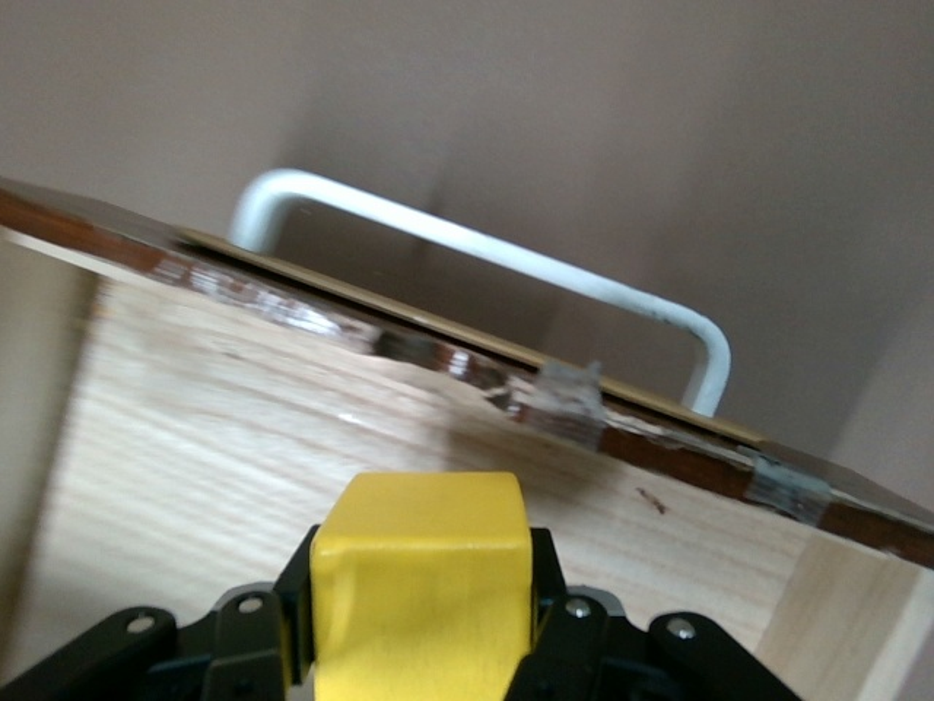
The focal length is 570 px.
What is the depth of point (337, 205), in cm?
18.2
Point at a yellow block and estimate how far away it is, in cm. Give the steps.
Location: (419, 555)
Endpoints: (313, 587), (530, 587)
Size in the image = 530 - 313 = 217 px
Real size ~ 4.7 cm
Distance = focal length * real size / size in the image = 570 * 4.7 / 217 = 12.3 cm
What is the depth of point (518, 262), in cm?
17.9
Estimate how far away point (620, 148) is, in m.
0.304
